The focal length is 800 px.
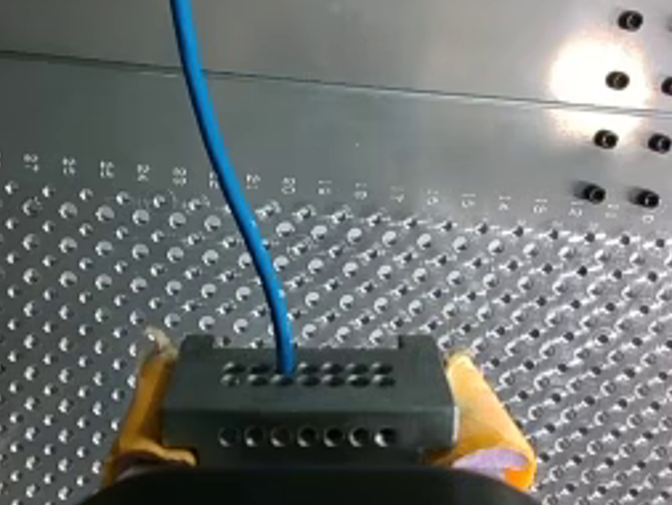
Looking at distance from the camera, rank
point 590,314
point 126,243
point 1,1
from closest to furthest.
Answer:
point 1,1 → point 126,243 → point 590,314

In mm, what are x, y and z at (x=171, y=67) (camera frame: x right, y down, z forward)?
(-87, -97, 421)

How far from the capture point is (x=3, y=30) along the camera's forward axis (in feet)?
1.338

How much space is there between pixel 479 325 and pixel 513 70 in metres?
0.144

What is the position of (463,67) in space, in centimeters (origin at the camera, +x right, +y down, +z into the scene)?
(6.6, -9.7, 42.6)

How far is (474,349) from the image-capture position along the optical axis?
1.552 ft

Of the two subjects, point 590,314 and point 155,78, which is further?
point 590,314

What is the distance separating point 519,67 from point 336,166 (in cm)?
10.8

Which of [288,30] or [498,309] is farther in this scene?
[498,309]

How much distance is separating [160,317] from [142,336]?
0.016 m

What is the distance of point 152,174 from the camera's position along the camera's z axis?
0.433 m

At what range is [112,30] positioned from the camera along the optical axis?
1.348 feet

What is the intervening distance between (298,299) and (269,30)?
14.8 centimetres

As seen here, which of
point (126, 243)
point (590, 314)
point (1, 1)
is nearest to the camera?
point (1, 1)

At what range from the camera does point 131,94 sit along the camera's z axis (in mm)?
420

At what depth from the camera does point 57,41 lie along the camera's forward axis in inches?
16.16

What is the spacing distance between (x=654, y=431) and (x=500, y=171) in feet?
0.630

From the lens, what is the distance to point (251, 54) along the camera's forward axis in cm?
41.8

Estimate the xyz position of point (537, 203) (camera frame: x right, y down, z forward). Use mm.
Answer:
(111, -27, 450)

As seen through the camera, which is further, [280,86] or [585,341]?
[585,341]

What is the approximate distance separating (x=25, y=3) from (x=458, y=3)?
0.221 meters

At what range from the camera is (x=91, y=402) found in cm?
46.9

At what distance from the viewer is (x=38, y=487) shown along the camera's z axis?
0.487 meters
